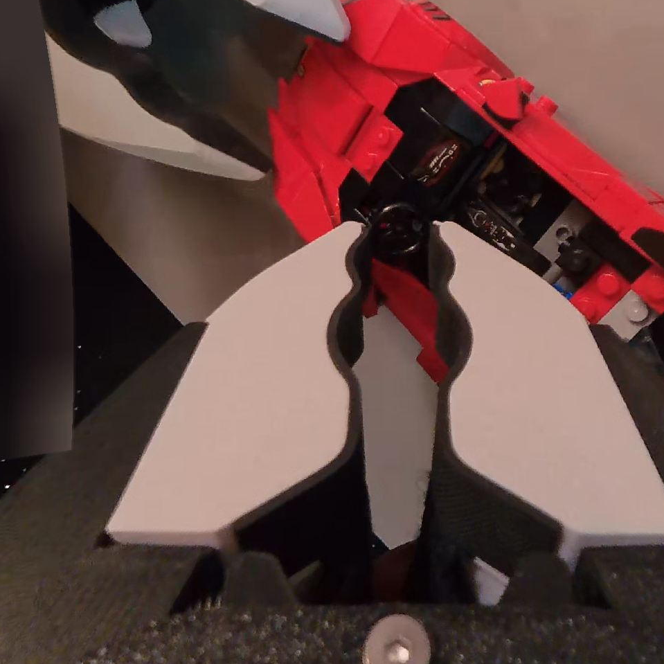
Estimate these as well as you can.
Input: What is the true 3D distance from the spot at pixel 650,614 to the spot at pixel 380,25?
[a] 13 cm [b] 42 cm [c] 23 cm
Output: a
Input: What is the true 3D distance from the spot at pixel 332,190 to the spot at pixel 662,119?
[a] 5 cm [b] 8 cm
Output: b
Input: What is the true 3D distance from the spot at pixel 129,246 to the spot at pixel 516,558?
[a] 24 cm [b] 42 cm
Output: a
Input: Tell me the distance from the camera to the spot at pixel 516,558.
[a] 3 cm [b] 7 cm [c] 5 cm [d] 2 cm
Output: b
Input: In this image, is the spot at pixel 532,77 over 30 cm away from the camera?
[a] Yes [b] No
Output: b
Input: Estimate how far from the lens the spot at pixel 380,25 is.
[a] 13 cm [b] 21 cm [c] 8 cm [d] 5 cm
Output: a
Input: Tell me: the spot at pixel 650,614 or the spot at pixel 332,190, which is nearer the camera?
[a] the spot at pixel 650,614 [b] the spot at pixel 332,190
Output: a
